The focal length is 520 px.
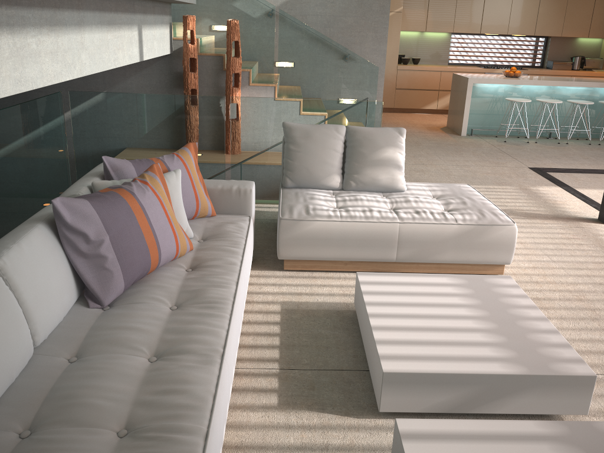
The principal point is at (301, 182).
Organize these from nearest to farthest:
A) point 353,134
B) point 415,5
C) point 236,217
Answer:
point 236,217 → point 353,134 → point 415,5

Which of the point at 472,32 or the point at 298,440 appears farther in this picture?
the point at 472,32

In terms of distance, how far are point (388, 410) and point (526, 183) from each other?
4.25 metres

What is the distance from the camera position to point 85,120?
4536mm

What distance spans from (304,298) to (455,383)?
1.21 metres

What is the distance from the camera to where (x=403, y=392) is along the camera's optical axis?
2.18m

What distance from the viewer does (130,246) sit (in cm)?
237

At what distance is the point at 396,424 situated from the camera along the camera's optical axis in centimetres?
188

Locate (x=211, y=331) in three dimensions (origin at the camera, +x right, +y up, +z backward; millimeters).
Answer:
(-364, -600, -2097)

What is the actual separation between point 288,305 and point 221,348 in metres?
1.11

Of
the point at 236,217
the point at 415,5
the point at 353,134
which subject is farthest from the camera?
the point at 415,5

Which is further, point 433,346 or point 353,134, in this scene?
point 353,134

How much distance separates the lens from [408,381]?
2.16m

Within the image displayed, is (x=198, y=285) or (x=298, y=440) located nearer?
(x=298, y=440)

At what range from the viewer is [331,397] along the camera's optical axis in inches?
92.6

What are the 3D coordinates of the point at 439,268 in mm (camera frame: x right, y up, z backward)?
(934, -582, -3534)

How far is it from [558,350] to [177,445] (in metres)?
1.71

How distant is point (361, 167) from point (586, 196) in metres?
2.89

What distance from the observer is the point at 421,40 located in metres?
10.3

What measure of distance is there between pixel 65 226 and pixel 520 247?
10.8 feet

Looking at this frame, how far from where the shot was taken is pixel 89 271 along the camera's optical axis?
230 centimetres

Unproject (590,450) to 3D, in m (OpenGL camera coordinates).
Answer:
(0.99, -0.91, -1.78)

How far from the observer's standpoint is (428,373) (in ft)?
7.06
